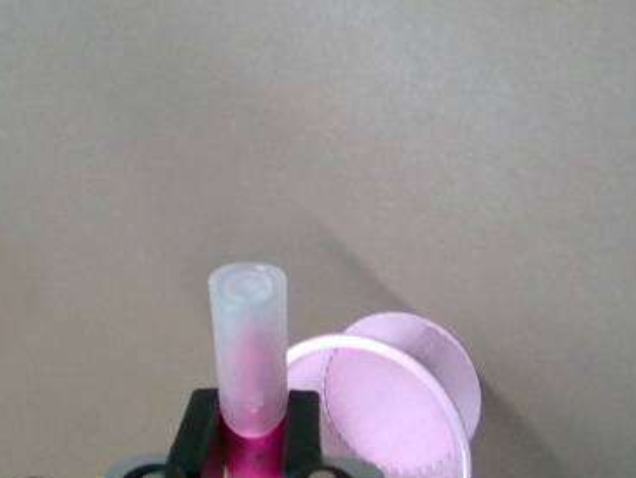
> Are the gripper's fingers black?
Yes, the gripper's fingers are black.
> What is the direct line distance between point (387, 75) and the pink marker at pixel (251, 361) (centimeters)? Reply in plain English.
23.7 cm
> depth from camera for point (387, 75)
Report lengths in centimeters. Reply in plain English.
34.3 cm.
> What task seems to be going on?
The gripper seems to be moving a marker to or from a cup.
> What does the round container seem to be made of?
Light pink plastic
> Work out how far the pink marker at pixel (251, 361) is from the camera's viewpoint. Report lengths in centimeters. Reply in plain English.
Roughly 13.8 cm.
